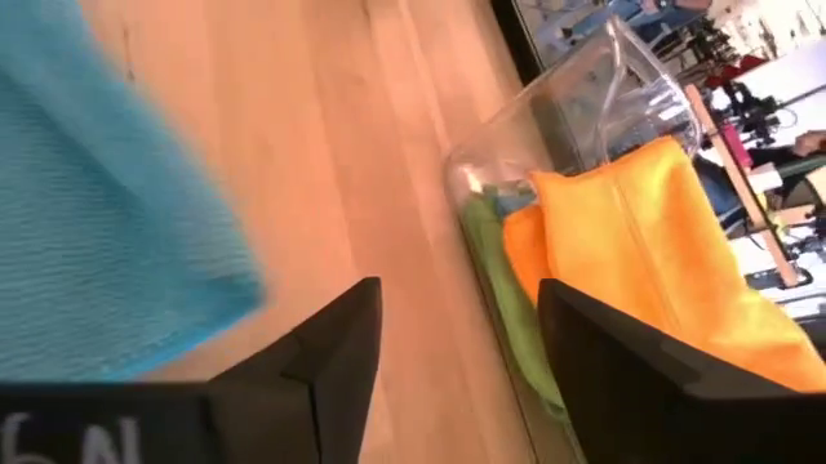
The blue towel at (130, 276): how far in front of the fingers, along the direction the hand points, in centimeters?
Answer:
~0.7 cm
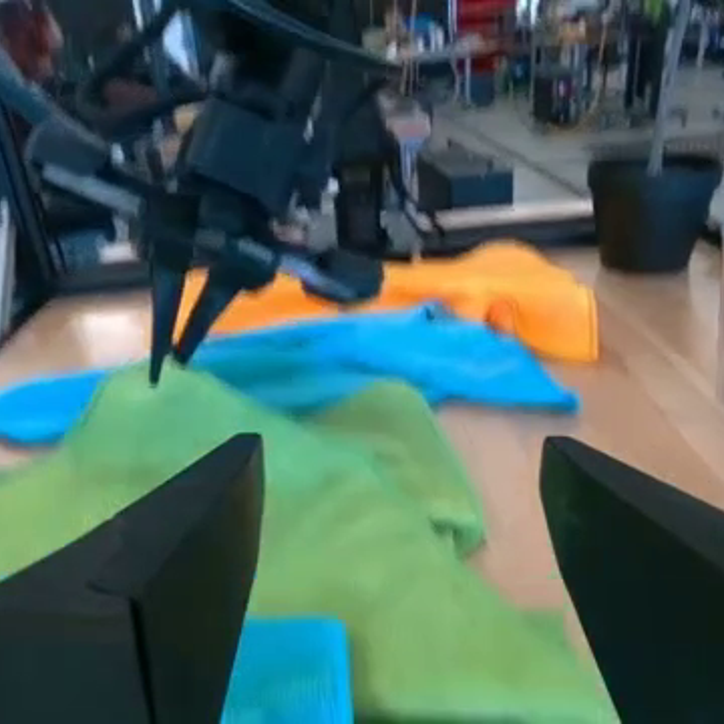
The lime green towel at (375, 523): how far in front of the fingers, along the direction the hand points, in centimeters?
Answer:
~18.6 cm
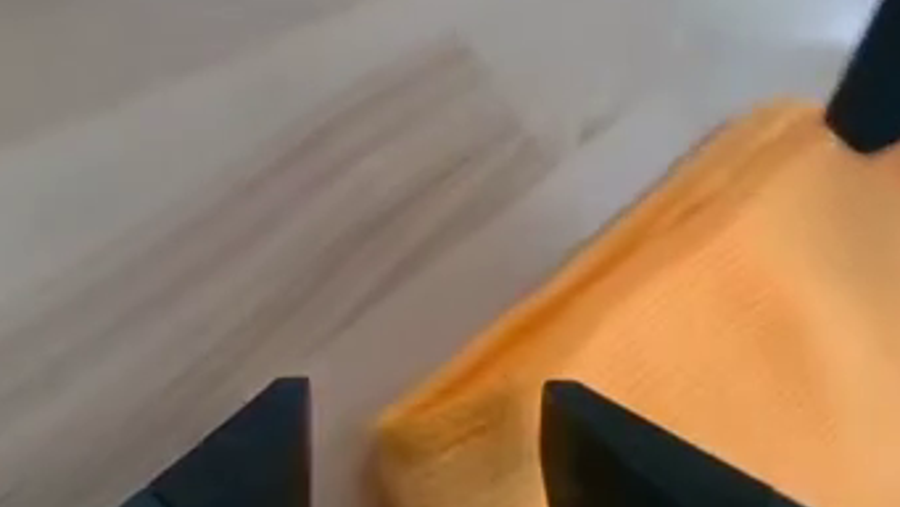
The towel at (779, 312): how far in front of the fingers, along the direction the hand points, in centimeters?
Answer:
~7.4 cm
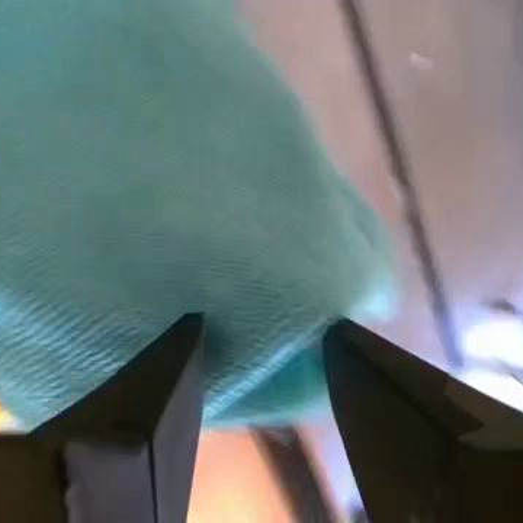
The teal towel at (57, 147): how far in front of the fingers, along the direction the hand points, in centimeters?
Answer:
~3.2 cm
